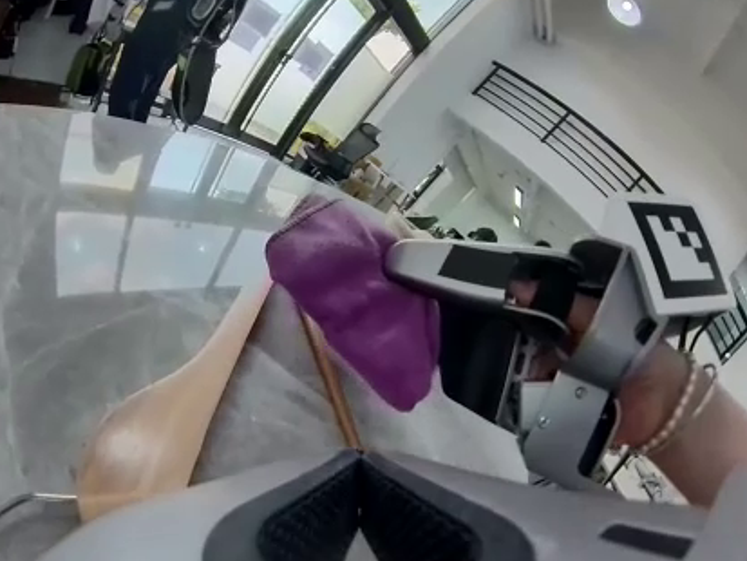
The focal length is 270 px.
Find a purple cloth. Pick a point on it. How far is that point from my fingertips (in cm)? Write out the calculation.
Where the fingertips would meet: at (372, 440), depth ≈ 11.0 cm
Purple cloth: at (326, 257), depth ≈ 15.3 cm
Forward = object depth - fingertip depth = 15.3 - 11.0 = 4.3 cm
Right of the fingertips ≈ -2.4 cm
Down from the fingertips ≈ -8.6 cm
Straight-line distance = sqrt(forward^2 + right^2 + down^2) = sqrt(4.3^2 + (-2.4)^2 + (-8.6)^2) = 9.9 cm
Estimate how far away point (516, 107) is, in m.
3.602
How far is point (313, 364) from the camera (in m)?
0.201
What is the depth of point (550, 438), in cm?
11.1
